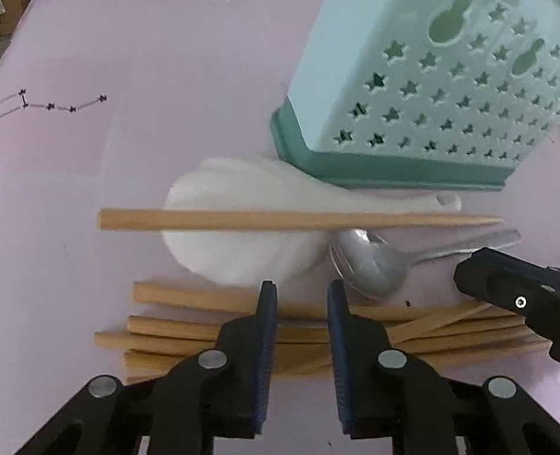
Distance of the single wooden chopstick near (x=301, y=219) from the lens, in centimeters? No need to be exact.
15 cm

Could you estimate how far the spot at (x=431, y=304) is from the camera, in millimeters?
164 mm

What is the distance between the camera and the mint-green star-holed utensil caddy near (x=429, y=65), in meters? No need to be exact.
0.13 m

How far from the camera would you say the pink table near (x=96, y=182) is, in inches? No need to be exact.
6 in

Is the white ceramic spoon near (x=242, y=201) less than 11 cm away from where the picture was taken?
no

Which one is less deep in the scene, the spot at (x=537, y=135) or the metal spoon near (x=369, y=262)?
the metal spoon near (x=369, y=262)

